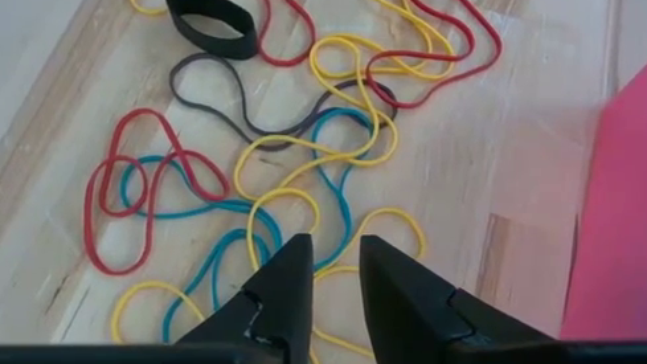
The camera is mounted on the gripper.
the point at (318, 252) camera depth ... 208 mm
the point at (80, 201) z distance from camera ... 206 mm
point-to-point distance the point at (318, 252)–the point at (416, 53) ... 127 mm
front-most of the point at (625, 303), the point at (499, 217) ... the point at (625, 303)
